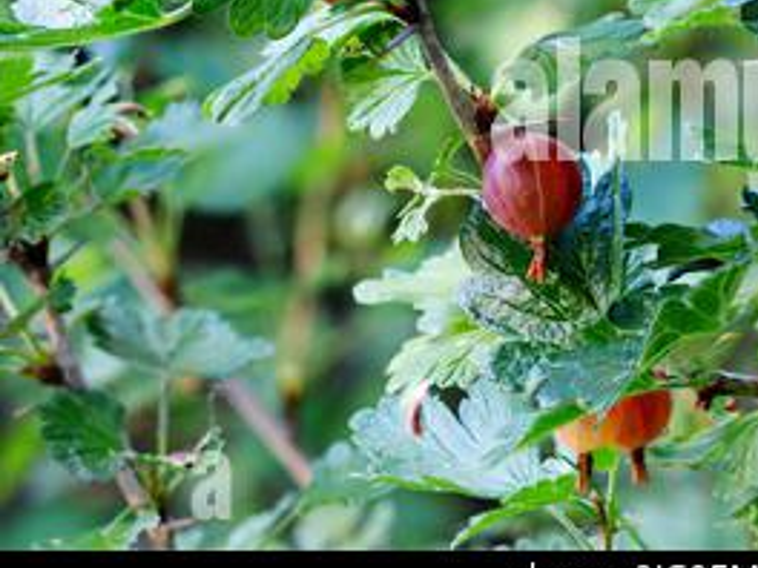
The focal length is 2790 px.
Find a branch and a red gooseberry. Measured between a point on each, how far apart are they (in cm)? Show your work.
Branch: pixel (423, 15), depth ≈ 42.5 cm
Red gooseberry: pixel (532, 190), depth ≈ 41.9 cm
Offset in the image plane ≈ 3.1 cm
Depth offset = 42.5 - 41.9 = 0.6 cm
Total distance = √(offset in the image plane² + depth offset²) = √(3.1² + 0.6²) = 3.2 cm
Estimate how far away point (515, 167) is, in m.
0.417
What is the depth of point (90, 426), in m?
0.519
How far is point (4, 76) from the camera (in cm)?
46.6
